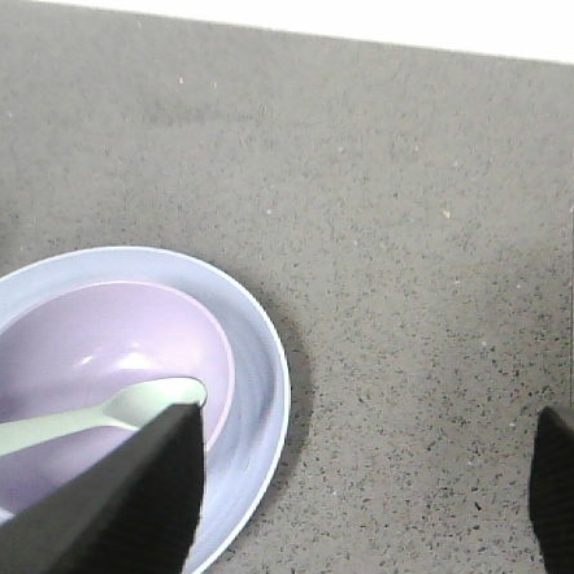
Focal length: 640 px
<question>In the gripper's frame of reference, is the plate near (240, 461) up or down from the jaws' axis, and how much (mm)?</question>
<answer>The gripper should go 141 millimeters down.</answer>
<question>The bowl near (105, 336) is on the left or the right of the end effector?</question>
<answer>From what I can see, left.</answer>
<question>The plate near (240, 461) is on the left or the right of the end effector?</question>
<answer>From what I can see, left.</answer>
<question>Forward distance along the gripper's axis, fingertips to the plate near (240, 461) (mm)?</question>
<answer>193 millimeters or so.</answer>
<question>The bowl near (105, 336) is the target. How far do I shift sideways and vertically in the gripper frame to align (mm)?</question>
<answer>Shift 151 millimeters left and 87 millimeters down.</answer>
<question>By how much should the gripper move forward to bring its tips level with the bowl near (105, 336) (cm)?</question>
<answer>It's 23.8 centimeters.</answer>
